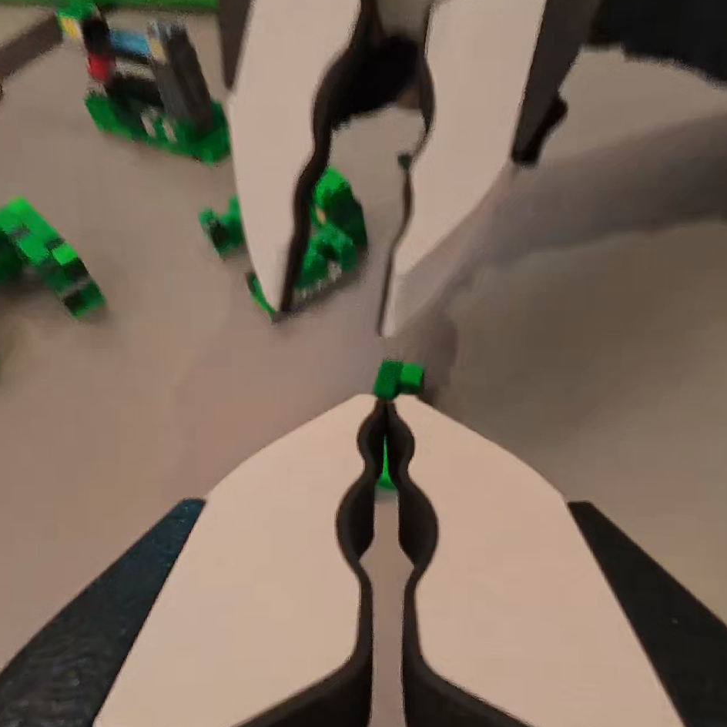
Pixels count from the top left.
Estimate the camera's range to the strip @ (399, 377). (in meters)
0.233
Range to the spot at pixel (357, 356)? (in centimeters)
26.5
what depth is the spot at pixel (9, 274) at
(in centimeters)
31.7
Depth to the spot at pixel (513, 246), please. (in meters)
0.299
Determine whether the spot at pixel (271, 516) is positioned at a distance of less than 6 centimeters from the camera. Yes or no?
No
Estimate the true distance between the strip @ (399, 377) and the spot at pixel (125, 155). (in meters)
0.247
